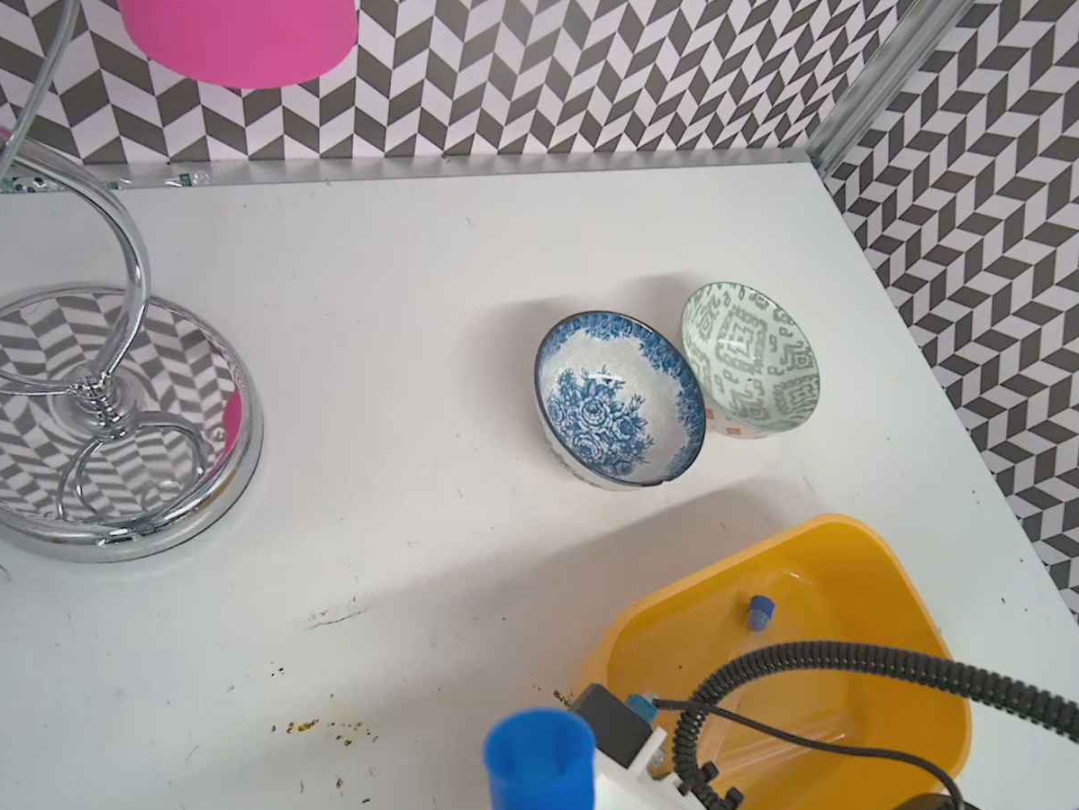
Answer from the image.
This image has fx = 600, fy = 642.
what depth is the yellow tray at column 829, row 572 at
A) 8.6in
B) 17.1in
B) 17.1in
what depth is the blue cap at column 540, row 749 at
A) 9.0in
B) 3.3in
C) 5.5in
B) 3.3in
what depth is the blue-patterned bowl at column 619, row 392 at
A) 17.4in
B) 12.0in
A) 17.4in
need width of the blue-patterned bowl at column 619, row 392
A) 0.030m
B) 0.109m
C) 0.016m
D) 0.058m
B) 0.109m
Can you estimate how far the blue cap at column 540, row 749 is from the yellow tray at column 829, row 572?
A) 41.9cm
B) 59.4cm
A) 41.9cm
